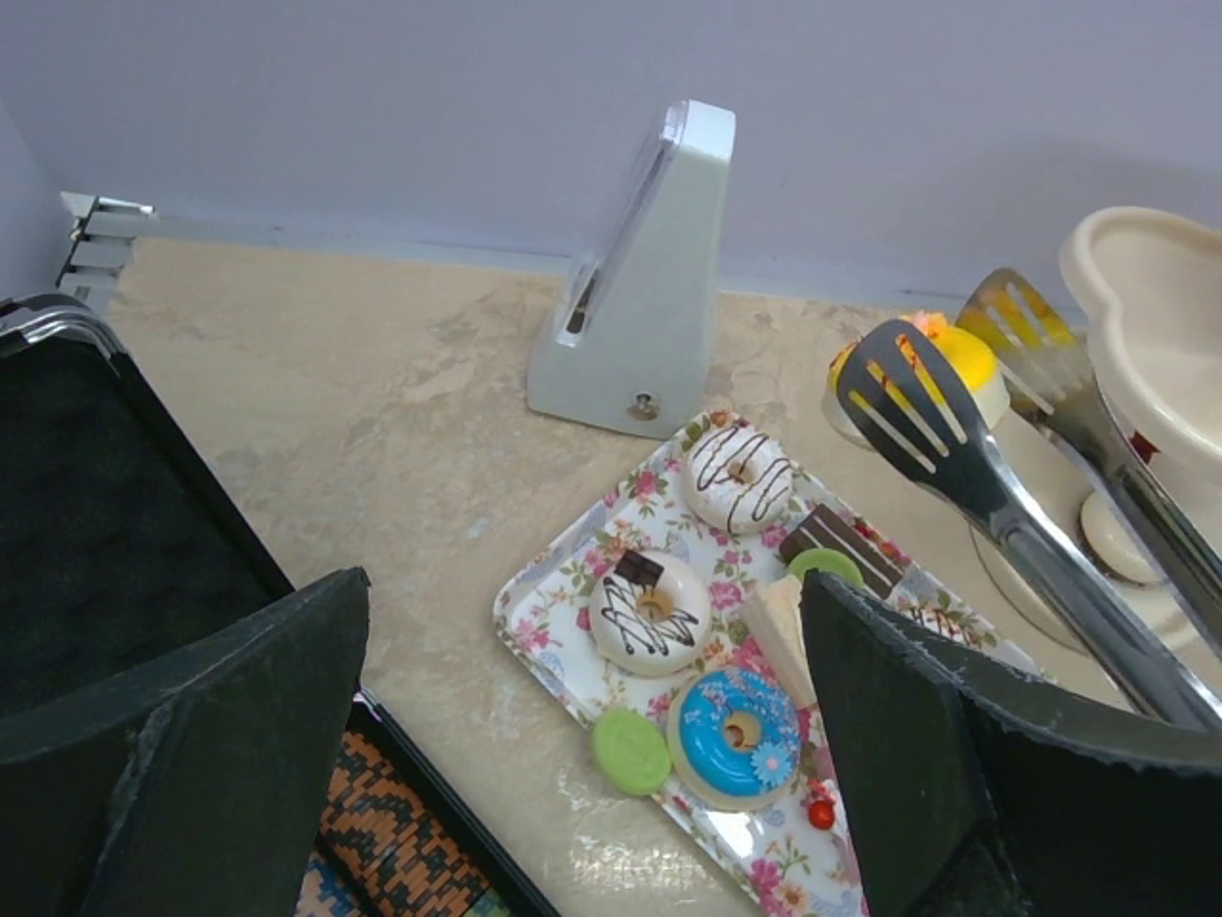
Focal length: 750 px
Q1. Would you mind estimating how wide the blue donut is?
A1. 6.0 cm

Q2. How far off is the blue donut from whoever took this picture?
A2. 35.8 cm

